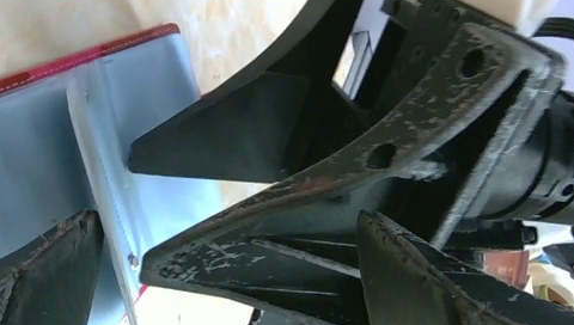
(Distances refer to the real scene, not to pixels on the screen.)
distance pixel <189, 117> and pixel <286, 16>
23.3cm.
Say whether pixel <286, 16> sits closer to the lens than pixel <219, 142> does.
No.
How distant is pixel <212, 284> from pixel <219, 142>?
7.1cm.
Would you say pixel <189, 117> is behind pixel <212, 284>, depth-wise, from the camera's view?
Yes.
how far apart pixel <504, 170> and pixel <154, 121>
14.2cm.
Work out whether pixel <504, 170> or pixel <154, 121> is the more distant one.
Pixel <154, 121>.
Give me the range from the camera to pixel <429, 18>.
17.5cm.
